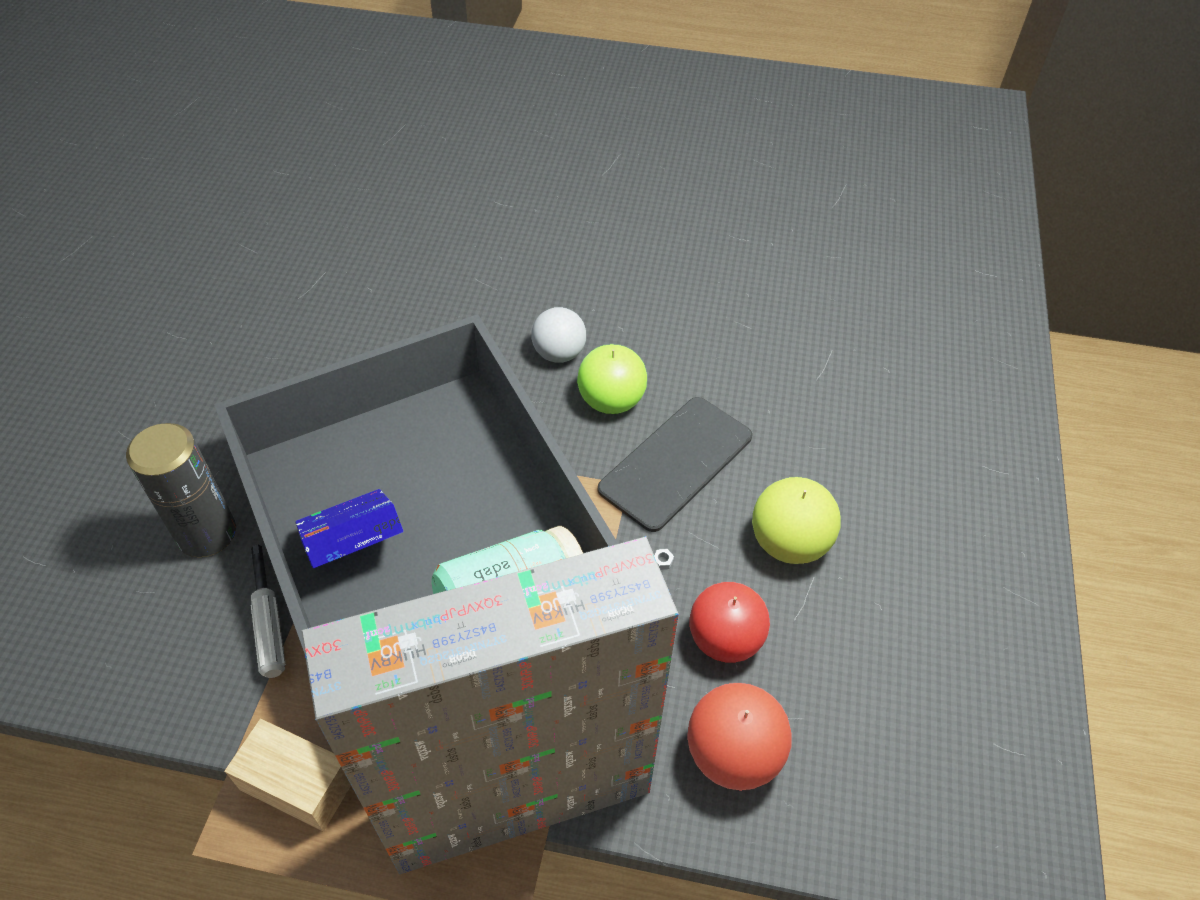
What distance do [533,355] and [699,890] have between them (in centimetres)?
74.7

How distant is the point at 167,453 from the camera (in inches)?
31.64

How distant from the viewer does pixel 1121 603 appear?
1.572m

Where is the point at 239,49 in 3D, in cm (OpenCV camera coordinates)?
(-50.4, -56.0, 139.8)

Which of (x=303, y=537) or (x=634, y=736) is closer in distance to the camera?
(x=634, y=736)

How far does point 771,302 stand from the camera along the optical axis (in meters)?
1.109

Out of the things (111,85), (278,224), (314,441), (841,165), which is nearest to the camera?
(314,441)

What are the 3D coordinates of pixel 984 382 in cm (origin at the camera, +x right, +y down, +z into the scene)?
(40.0, -7.0, 104.1)

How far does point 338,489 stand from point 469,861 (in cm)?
36.6

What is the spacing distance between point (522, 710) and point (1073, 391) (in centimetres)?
158.0

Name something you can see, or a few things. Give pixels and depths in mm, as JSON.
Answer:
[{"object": "block", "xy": [289, 774], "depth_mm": 740}, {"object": "screwdriver", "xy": [266, 621], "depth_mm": 839}]

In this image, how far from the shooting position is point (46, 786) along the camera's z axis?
54.14 inches

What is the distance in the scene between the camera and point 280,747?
753mm

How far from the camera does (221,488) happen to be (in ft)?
3.105

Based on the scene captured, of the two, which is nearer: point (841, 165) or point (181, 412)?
point (181, 412)

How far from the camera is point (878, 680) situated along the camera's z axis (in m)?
0.838

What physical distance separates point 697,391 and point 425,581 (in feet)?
1.120

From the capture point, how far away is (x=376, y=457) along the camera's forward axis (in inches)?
38.07
